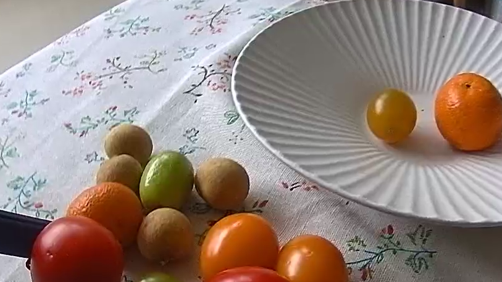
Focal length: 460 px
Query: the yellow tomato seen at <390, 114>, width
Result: 28 mm.
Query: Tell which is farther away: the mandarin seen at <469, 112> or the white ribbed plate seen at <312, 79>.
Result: The white ribbed plate.
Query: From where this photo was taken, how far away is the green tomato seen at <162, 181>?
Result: 218 mm.
